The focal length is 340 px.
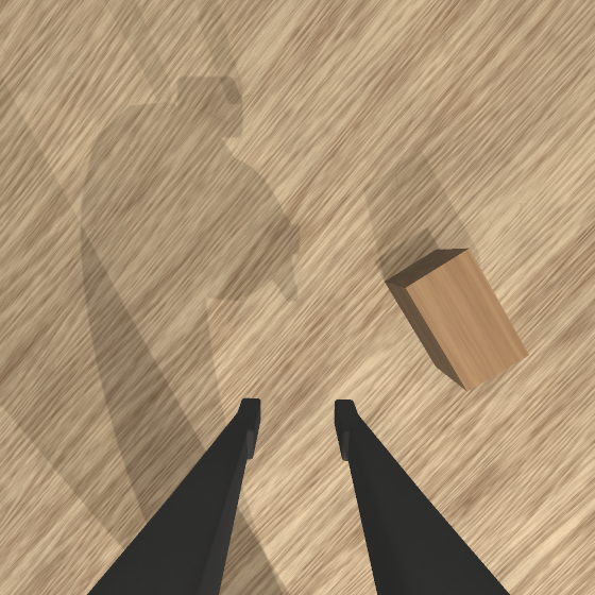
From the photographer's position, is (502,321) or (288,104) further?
(288,104)

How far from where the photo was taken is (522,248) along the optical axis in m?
0.23

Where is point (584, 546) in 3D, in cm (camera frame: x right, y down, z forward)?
(22.1, 19.2, 26.0)

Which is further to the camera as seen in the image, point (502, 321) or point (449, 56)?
point (449, 56)

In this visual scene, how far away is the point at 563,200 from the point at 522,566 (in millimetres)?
276

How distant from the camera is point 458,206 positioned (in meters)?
0.23

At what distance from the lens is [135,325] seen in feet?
0.77

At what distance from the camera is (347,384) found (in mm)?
242

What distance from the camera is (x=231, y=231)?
0.746 feet

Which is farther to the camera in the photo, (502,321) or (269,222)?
(269,222)

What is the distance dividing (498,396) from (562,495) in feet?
0.31

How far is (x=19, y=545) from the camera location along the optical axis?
0.26 m

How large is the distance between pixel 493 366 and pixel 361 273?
0.10m

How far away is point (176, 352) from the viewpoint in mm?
237

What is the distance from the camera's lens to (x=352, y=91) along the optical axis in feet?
0.71

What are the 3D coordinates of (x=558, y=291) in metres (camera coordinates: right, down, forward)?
(0.181, -0.004, 0.235)

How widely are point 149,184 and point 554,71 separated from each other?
272mm
